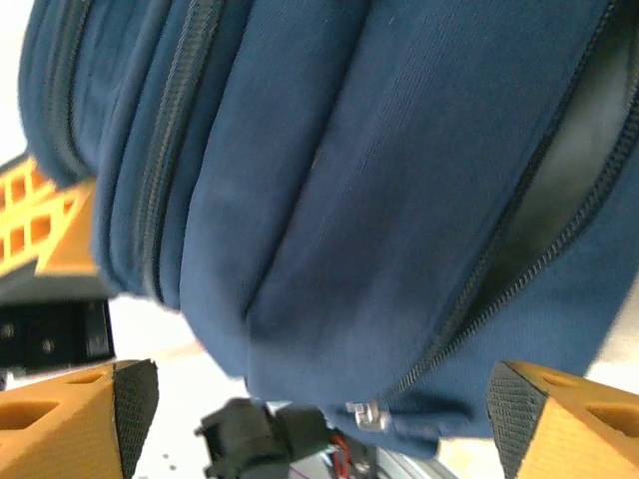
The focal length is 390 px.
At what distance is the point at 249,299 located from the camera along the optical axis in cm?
10.5

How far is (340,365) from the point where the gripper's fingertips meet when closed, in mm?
15

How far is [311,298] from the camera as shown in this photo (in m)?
0.102

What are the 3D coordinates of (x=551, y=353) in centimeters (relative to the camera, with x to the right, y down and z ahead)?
(7.9, 4.0, 13.3)

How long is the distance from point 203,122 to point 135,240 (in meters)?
0.040

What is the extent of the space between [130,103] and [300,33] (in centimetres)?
4.3

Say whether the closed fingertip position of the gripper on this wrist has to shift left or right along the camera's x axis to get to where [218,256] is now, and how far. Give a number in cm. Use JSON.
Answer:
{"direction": "left", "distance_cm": 2.8}

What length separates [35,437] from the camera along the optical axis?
0.059 meters

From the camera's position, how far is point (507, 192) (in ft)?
0.284

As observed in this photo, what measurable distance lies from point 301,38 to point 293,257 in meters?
0.051

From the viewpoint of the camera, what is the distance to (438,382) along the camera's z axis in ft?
0.485

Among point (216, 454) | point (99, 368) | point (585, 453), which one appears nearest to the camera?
point (585, 453)

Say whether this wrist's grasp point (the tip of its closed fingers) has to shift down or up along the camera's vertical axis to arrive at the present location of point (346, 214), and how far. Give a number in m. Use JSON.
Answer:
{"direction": "up", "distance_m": 0.041}

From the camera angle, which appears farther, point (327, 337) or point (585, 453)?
point (327, 337)

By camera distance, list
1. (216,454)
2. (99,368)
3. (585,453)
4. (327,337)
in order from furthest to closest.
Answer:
(216,454) → (327,337) → (99,368) → (585,453)

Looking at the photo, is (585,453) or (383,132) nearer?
(585,453)

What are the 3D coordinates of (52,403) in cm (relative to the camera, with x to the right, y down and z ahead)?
(-5.0, 3.0, 7.1)

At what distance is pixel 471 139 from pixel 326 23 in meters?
0.040

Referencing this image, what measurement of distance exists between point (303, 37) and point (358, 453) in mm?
447

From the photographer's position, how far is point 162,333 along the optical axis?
0.704m

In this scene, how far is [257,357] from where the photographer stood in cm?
10.9

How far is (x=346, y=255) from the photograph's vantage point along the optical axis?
0.320 ft

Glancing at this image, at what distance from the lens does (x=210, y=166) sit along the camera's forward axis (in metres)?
0.096

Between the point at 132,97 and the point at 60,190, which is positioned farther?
the point at 60,190

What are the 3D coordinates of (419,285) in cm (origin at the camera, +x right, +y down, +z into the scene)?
(2.4, 1.2, 9.7)

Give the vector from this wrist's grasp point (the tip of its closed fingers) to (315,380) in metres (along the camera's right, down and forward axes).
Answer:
(-0.003, 0.005, 0.018)
